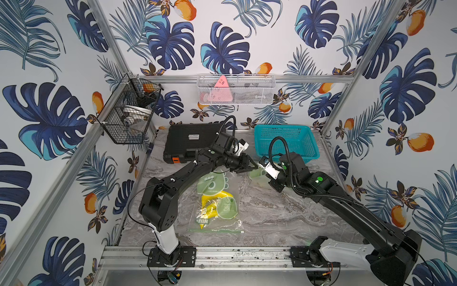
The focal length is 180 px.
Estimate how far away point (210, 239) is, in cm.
81.0
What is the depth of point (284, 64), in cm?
91.4
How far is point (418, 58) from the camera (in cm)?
63.7
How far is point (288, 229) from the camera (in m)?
0.84
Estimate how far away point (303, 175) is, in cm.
56.3
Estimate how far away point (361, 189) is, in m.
0.91
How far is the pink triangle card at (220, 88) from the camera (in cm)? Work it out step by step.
Edge pixels: (220, 76), (220, 101)
Real size ≈ 12.8 cm
Apparent size = 101 − 76 = 25 px
Distance from the camera = focal length × real size ÷ apparent size = 180 × 12.8 ÷ 25 = 92.2 cm
